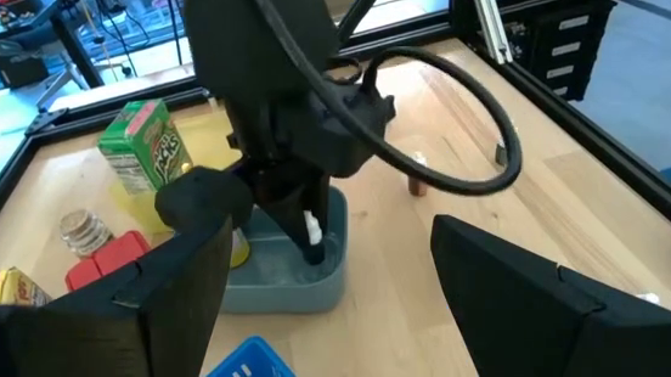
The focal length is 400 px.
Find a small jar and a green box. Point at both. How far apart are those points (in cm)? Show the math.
Small jar: pixel (86, 235), depth ≈ 39.9 cm
Green box: pixel (140, 141), depth ≈ 38.1 cm
Offset in the image plane ≈ 11.3 cm
Depth offset = 39.9 - 38.1 = 1.8 cm
Straight-line distance = sqrt(offset in the image plane^2 + depth offset^2) = sqrt(11.3^2 + 1.8^2) = 11.4 cm
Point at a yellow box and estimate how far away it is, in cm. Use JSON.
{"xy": [5, 287], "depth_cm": 26.2}
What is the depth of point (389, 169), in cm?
43.9
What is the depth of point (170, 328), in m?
0.069
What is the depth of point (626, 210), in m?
0.340
